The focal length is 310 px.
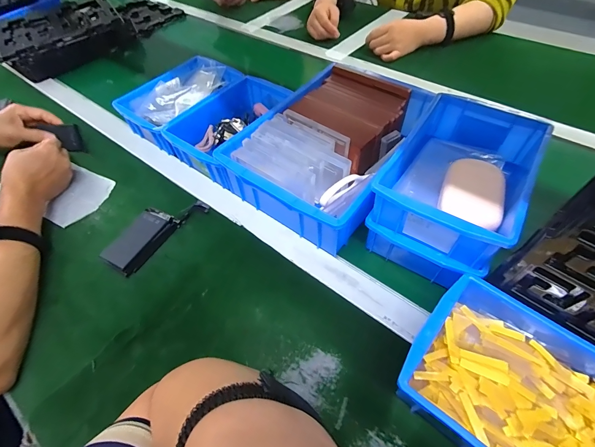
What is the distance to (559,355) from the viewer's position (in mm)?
284

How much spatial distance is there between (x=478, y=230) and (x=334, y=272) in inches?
6.54

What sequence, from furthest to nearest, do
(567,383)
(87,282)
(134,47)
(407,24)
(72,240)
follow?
(134,47) > (407,24) > (72,240) > (87,282) > (567,383)

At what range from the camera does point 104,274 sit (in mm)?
394

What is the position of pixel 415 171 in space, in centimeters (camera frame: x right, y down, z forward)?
(14.6, -6.4, 38.0)

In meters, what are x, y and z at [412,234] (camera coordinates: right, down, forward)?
(0.123, 0.012, 0.327)

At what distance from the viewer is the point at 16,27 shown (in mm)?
809

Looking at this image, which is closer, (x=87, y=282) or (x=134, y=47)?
(x=87, y=282)

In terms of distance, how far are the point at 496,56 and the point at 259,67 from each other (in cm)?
73.8

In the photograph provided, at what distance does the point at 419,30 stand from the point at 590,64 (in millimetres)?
324

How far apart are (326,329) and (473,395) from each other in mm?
145

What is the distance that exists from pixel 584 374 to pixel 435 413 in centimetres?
15.4

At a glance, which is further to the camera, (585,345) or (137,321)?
(137,321)

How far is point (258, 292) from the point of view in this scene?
0.372m

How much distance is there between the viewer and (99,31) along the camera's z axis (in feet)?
2.428

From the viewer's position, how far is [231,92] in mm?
544

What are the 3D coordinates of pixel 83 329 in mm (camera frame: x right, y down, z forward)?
(-245, 121, 352)

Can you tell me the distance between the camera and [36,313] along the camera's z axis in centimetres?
36.7

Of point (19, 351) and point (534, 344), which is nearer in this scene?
point (534, 344)

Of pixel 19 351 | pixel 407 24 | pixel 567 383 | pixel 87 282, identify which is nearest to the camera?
pixel 567 383

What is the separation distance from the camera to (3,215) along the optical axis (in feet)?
1.270

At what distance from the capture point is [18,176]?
427mm

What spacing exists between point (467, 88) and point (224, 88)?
1.579ft
